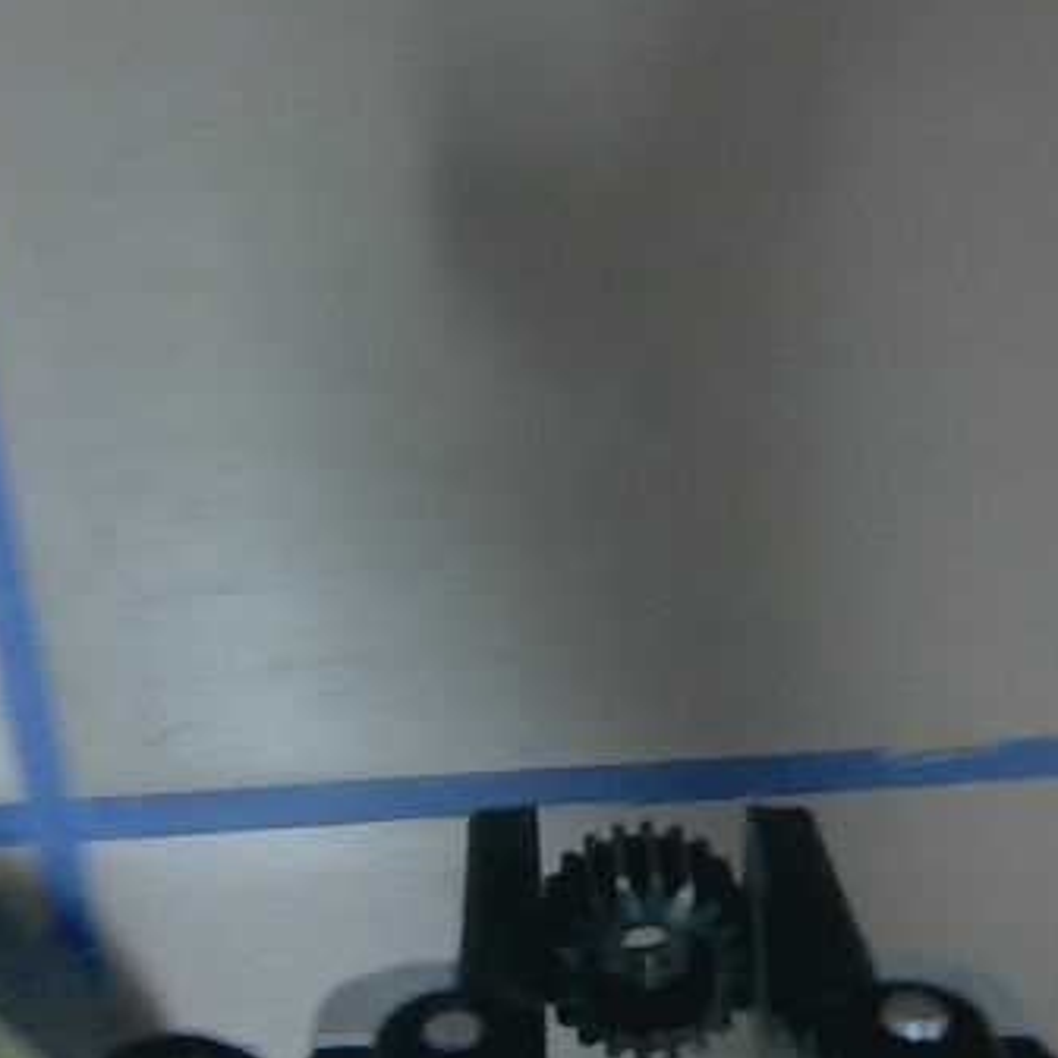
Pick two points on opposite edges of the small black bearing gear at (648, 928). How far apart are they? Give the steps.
Real span ≈ 2.1 cm
Opposite edges: (639, 833), (661, 1053)
Apparent span = √((661 − 639)² + (1053 − 833)²) = 221 px
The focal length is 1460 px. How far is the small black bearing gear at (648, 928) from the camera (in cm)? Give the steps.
Distance from the camera = focal length × real span ÷ apparent span = 1460 × 2.1 ÷ 221 = 13.9 cm
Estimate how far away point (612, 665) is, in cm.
30.4
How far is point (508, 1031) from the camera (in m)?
0.113
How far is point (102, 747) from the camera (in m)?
0.303
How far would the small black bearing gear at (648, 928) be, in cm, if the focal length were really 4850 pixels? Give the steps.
Distance from the camera = focal length × real span ÷ apparent span = 4850 × 2.1 ÷ 221 = 46.1 cm
